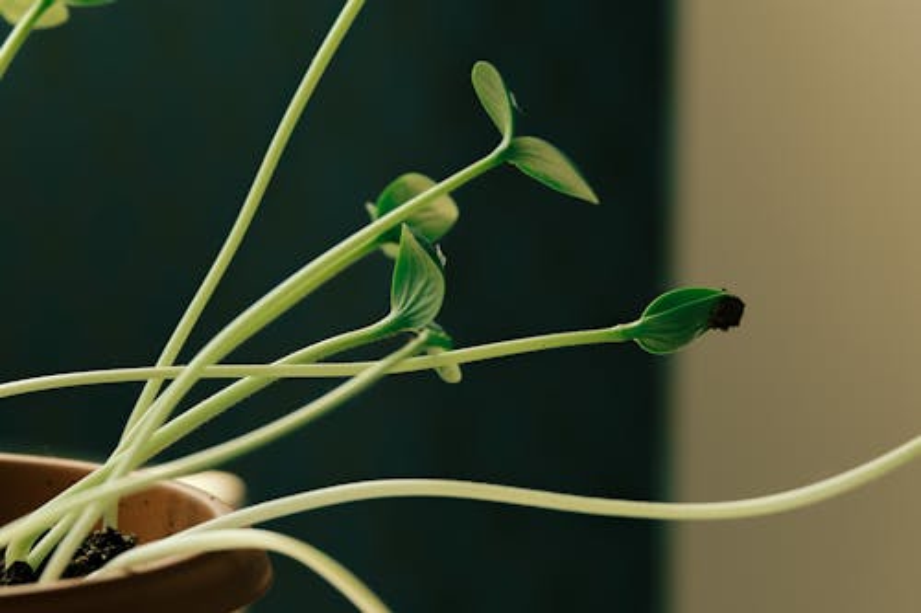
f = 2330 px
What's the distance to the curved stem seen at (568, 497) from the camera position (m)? around 0.42 m
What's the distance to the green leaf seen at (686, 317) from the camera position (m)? around 0.46 m
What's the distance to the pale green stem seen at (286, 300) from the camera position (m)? around 0.47 m
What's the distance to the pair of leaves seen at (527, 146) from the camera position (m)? around 0.47 m
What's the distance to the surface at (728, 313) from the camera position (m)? around 0.46 m
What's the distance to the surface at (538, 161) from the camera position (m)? around 0.47 m
